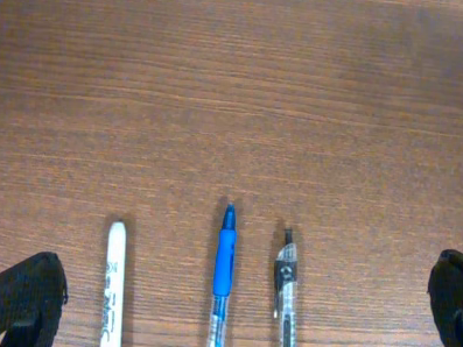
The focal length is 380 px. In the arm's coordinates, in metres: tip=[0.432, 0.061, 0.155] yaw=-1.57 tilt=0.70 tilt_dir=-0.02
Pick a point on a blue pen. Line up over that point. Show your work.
Blue pen: pixel (228, 235)
Spot straight below the gripper: (247, 248)
Error right in the picture: about -0.013 m
Error up in the picture: about 0.008 m
Picture right, in the arm's axes = (cos(yaw), sin(yaw)) = (cos(-1.57), sin(-1.57)) = (0.001, -1.000)
Picture up, in the arm's axes = (-sin(yaw), cos(yaw)) = (1.000, 0.001)
Move = error right * picture right + error up * picture up = -0.013 * (0.001, -1.000) + 0.008 * (1.000, 0.001) = (0.008, 0.013) m
New position = tip + move = (0.432, 0.061) + (0.008, 0.013) = (0.440, 0.074) m
Length of the move = sqrt(0.008^2 + 0.013^2) = 0.015 m
Lined up before the move (within 0.02 m)? 0.015 < 0.02, so yes
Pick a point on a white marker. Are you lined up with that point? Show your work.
White marker: pixel (117, 236)
Spot straight below the gripper: (247, 248)
Error right in the picture: about -0.085 m
Error up in the picture: about 0.007 m
Picture right, in the arm's axes = (cos(yaw), sin(yaw)) = (cos(-1.57), sin(-1.57)) = (0.001, -1.000)
Picture up, in the arm's axes = (-sin(yaw), cos(yaw)) = (1.000, 0.001)
Move = error right * picture right + error up * picture up = -0.085 * (0.001, -1.000) + 0.007 * (1.000, 0.001) = (0.007, 0.085) m
New position = tip + move = (0.432, 0.061) + (0.007, 0.085) = (0.439, 0.146) m
Length of the move = sqrt(0.007^2 + 0.085^2) = 0.085 m
Lined up (within 0.02 m)? 0.085 >= 0.02, so no
